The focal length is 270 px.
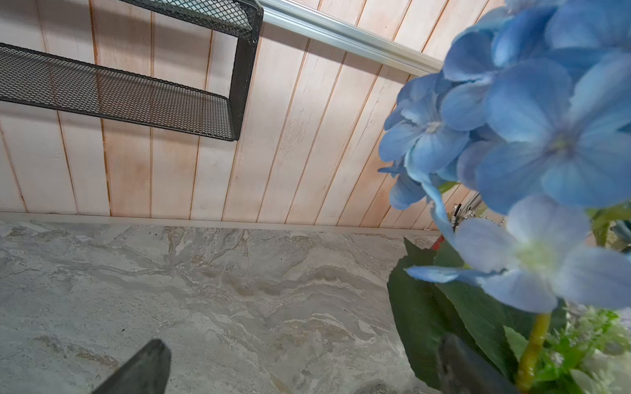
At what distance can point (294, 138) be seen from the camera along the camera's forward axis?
0.519 metres

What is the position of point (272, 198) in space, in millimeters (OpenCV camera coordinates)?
(-95, 4, 589)

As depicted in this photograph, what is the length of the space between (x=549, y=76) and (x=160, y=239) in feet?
1.731

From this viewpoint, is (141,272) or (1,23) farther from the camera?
(141,272)

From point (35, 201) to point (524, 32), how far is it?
0.635m

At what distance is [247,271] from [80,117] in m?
0.341

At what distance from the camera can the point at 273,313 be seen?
1.493ft

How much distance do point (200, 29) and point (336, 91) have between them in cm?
23.4

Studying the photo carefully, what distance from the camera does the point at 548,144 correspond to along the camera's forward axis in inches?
3.77

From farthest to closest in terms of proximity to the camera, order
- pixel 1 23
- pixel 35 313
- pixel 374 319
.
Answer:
pixel 374 319
pixel 35 313
pixel 1 23

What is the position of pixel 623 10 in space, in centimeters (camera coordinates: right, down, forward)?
(9.5, -5.4, 8.9)

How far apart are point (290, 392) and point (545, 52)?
429 millimetres

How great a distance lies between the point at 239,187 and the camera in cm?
54.6

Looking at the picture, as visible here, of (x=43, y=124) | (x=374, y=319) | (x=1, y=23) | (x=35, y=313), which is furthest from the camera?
(x=374, y=319)

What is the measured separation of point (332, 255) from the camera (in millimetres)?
601

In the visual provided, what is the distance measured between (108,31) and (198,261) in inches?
13.33

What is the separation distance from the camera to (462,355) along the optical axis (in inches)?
3.28

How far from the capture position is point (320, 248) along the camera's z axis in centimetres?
60.3

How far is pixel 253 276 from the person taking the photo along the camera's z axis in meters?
0.490

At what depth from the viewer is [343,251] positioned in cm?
62.2

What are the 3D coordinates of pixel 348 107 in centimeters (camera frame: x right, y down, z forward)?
(6.1, -15.8, 51.8)

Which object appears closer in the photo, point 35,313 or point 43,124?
point 35,313

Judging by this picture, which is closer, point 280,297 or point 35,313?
point 35,313
